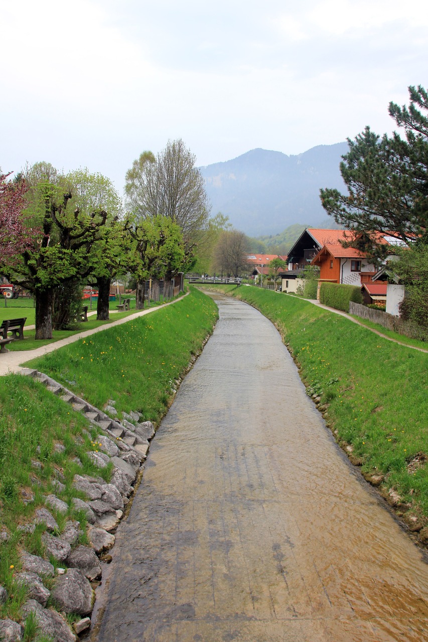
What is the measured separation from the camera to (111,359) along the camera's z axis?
17406 millimetres

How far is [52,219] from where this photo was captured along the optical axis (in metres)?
19.8

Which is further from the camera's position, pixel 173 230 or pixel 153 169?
pixel 153 169

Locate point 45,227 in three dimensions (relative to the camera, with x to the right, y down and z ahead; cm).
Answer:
(-682, -379, 1944)

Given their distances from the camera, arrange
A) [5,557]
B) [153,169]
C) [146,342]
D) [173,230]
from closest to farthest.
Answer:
[5,557]
[146,342]
[173,230]
[153,169]

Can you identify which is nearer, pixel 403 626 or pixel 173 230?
pixel 403 626

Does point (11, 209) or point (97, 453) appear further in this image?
point (11, 209)

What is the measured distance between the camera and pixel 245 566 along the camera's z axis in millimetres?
8125

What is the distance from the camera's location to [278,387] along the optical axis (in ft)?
65.5

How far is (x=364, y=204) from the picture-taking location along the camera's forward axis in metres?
25.9

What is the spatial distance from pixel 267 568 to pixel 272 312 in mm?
42863

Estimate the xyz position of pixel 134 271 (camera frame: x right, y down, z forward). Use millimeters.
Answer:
(-5645, -3519, 34188)

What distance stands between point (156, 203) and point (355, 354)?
128 feet

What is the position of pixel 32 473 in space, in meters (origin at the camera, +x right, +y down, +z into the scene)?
(-3.30, 2.78, 8.76)

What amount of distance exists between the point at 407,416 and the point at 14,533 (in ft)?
33.3

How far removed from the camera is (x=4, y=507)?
24.6ft

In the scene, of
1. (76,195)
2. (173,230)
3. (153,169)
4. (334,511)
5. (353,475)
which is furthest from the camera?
(153,169)

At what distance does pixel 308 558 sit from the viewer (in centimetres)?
841

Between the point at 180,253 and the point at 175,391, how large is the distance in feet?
87.4

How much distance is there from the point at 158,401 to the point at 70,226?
27.7 feet

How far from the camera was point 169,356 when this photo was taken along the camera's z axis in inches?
884

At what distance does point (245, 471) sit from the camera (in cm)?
1178

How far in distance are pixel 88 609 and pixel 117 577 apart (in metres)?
0.90
